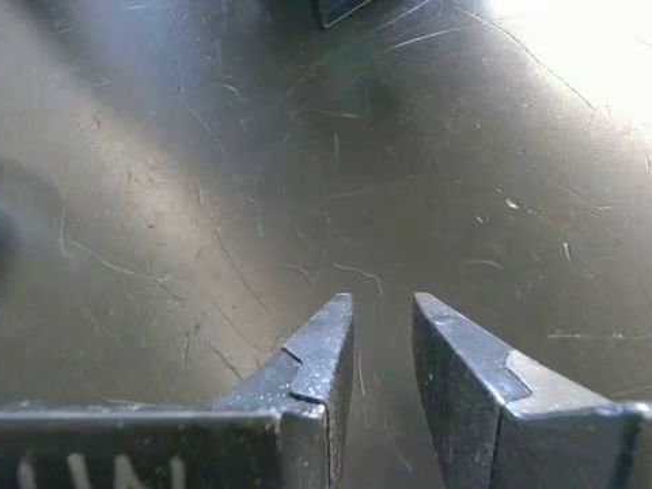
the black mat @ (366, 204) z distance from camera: 22 centimeters
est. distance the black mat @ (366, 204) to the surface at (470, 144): 6 centimeters
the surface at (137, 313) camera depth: 22 centimeters
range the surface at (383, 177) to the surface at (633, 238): 12 centimeters
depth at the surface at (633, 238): 19 centimeters
